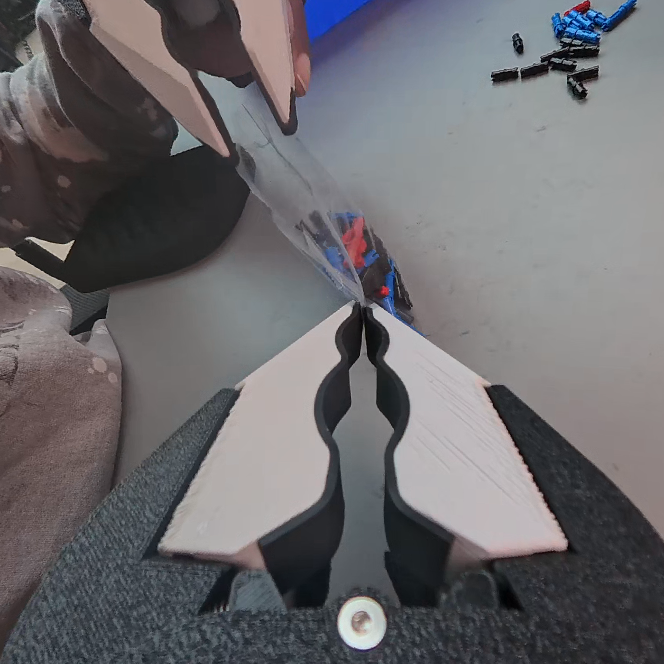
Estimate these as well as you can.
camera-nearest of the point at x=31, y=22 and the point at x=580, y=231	The point at x=580, y=231.
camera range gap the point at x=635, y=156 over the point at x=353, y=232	27 millimetres.
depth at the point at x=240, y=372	243 millimetres.
